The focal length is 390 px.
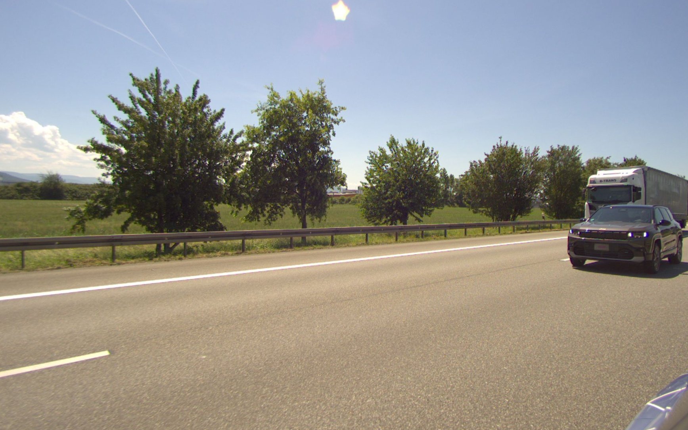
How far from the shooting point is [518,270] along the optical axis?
9441mm

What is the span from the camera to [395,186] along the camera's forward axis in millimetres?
25447

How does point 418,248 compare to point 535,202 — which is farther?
point 535,202

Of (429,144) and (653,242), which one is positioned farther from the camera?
(429,144)

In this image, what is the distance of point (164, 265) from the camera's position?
10.1 metres

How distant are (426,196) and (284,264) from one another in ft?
58.9

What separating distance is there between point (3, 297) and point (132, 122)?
1008 centimetres

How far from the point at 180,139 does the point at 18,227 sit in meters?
26.8

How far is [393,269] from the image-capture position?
9.57m

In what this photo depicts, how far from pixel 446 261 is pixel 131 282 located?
25.6 ft

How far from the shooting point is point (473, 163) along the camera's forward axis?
33517 mm

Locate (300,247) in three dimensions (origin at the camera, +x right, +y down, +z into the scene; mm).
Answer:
(-1613, 1161, 14585)

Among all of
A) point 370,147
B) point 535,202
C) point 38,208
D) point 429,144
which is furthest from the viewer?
point 38,208

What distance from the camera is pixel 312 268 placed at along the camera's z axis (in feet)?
31.7

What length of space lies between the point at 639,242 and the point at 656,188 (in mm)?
19540

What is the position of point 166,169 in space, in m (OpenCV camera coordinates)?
(-6.77, -1.69, 15.00)

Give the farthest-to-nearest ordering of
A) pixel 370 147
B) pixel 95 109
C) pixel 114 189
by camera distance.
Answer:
pixel 370 147, pixel 114 189, pixel 95 109

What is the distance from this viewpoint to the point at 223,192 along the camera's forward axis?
57.0ft

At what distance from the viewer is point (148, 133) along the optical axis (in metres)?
14.2

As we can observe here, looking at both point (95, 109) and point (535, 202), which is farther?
point (535, 202)

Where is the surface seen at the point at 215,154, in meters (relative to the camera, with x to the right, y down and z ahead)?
(-5.29, -2.39, 16.23)

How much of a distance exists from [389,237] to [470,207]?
16021mm

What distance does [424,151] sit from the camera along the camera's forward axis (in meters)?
27.2
